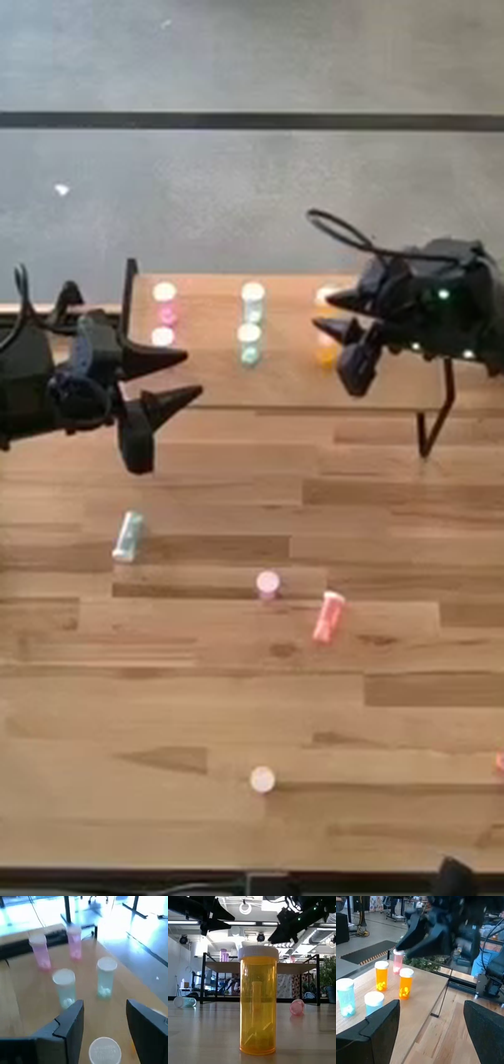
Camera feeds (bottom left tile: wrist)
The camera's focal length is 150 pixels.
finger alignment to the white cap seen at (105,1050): left 0.0 in and down 1.6 in
